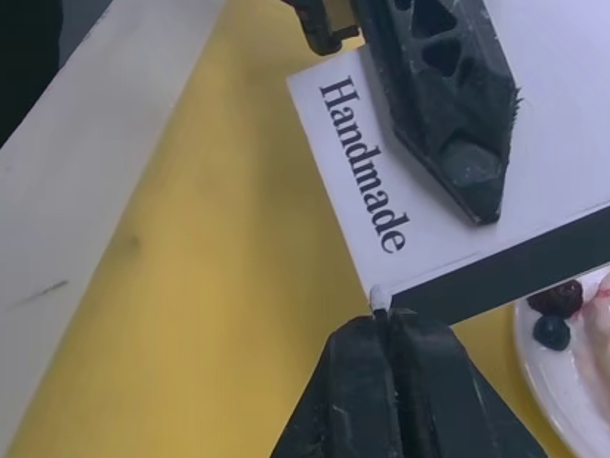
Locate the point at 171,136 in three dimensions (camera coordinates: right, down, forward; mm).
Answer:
(-55, -38, 245)

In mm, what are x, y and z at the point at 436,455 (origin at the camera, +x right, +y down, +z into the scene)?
(14, 25, 60)

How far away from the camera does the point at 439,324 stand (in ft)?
0.27

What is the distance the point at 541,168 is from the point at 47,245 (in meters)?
0.16

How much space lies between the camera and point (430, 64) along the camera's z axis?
0.13m

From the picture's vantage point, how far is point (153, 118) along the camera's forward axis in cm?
25.6

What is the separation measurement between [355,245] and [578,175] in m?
0.05

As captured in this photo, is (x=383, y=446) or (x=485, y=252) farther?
(x=485, y=252)

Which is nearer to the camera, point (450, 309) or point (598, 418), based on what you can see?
point (450, 309)

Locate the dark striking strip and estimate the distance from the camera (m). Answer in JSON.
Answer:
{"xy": [573, 251], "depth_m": 0.118}

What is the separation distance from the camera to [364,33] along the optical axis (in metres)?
0.14

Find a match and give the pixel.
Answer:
(377, 298)

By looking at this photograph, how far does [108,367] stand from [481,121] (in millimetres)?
126

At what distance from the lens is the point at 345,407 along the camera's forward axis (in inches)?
2.63

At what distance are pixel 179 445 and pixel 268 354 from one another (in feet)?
0.13

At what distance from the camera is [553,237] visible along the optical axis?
0.391 ft

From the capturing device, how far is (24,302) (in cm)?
18.5

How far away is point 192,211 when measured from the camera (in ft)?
0.72

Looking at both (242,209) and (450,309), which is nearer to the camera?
(450,309)
